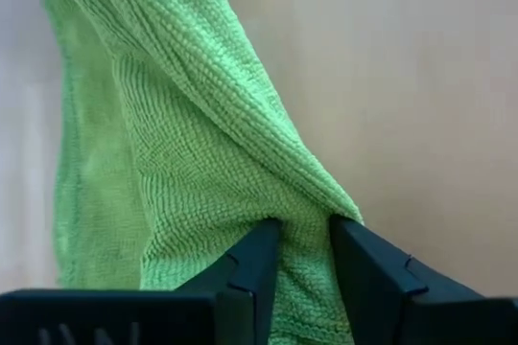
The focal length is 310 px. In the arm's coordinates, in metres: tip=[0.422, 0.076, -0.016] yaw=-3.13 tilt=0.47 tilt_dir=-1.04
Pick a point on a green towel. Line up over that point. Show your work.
Green towel: at (303, 230)
Spot straight below the gripper: (306, 229)
Gap right in the picture ≈ 0.001 m
Gap up in the picture ≈ 0.001 m
Picture right, in the arm's axes = (cos(yaw), sin(yaw)) = (cos(-3.13), sin(-3.13)) = (-1.000, -0.012)
Picture up, in the arm's axes = (-sin(yaw), cos(yaw)) = (0.012, -1.000)
Move = gap right × picture right + gap up × picture up = 0.001 × (-1.000, -0.012) + 0.001 × (0.012, -1.000) = (-0.001, -0.001) m
New position = tip + move = (0.422, 0.076) + (-0.001, -0.001) = (0.421, 0.075) m
Distance to move = √((-0.001)² + (-0.001)²) = 0.001 m
Lined up to begin with (within 0.02 m)? 0.001 < 0.02, so yes
